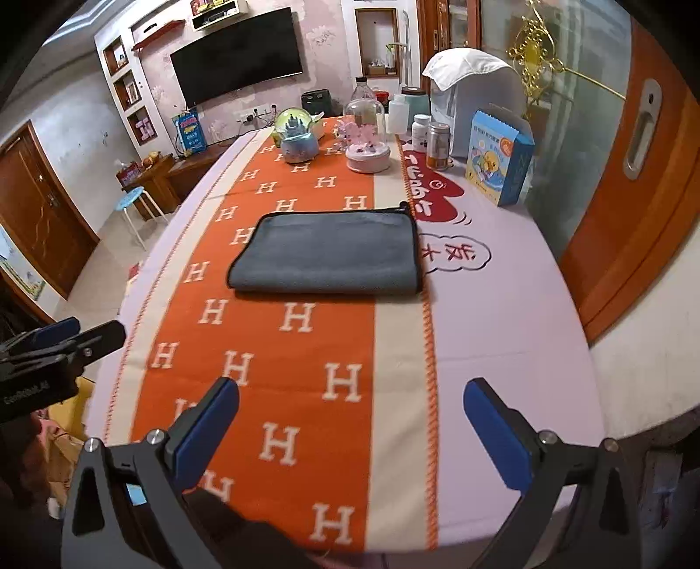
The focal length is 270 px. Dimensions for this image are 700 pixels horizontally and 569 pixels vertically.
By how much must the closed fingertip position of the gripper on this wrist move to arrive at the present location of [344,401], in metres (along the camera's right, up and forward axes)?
(-0.010, -0.082, 0.172)

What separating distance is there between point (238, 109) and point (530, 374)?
262.1 centimetres

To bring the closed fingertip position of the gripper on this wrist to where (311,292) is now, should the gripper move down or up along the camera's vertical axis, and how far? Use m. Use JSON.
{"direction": "up", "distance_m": 0.048}

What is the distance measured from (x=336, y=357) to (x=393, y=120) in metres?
0.73

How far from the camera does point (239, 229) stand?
509 millimetres

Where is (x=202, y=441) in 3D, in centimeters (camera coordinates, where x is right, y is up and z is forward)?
(-5.3, -5.0, 7.5)

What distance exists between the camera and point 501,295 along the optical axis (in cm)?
35.9

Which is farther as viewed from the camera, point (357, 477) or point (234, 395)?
point (357, 477)

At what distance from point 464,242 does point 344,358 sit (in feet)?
0.93

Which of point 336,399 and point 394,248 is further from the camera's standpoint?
point 394,248

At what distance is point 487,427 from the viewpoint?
0.09m

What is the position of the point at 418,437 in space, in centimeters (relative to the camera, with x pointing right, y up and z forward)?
(7.5, -15.3, 26.6)

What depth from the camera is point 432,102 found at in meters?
0.59

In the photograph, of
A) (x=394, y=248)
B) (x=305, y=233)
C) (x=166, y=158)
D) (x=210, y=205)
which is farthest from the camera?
(x=166, y=158)

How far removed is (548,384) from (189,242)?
0.72m

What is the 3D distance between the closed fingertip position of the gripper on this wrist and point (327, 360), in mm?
209

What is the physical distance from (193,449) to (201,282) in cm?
44.0

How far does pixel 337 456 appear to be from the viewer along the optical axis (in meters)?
0.26

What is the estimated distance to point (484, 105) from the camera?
437 mm

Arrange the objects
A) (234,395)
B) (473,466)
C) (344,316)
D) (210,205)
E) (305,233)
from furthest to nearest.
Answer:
(210,205) > (305,233) > (344,316) > (473,466) > (234,395)

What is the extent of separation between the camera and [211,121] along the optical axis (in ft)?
5.99

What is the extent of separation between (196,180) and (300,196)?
6.900 feet

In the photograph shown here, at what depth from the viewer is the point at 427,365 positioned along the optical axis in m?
0.32

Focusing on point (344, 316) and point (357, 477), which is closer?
point (357, 477)

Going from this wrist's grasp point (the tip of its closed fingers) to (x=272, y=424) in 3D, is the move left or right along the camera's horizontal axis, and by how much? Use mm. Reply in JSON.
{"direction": "left", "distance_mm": 97}

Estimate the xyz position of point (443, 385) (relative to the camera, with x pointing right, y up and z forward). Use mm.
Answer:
(110, -102, 298)

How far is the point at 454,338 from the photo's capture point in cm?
33.0
